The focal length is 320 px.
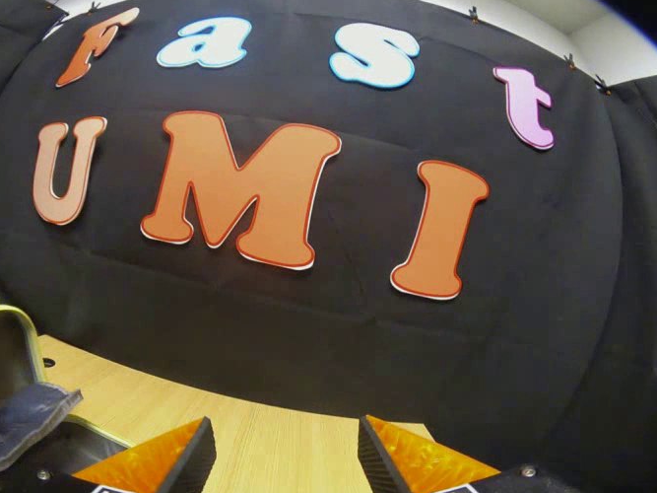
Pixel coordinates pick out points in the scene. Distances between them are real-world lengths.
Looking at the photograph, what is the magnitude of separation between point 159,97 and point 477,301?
845 millimetres

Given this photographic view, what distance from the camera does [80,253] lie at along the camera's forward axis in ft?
1.89

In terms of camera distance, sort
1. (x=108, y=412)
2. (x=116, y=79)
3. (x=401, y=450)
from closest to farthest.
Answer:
(x=401, y=450) → (x=108, y=412) → (x=116, y=79)

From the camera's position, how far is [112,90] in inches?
21.82

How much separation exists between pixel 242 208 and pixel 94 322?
0.49 meters

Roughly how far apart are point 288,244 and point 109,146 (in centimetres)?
48.6

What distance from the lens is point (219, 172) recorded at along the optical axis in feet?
1.87

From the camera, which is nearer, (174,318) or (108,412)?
(108,412)

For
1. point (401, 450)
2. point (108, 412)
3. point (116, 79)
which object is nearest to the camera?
point (401, 450)

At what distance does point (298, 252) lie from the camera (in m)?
0.59

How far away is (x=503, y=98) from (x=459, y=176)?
28.3 cm

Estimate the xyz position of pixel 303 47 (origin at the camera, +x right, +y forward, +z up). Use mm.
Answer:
(-32, 567, 500)

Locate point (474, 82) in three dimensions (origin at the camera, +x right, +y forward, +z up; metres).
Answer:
(0.345, 0.574, 0.431)

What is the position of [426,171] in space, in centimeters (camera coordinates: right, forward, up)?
(19.3, 58.6, 16.9)

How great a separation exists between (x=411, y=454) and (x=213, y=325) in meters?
0.58

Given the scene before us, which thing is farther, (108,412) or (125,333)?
(125,333)

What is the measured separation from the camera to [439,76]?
573 mm

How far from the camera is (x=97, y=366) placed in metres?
0.56

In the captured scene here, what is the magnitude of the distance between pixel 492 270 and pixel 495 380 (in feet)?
0.98

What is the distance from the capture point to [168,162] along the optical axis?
0.56 m

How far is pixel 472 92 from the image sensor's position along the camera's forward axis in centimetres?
57.6

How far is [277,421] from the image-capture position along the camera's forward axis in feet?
1.86

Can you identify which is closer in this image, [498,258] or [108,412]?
[108,412]
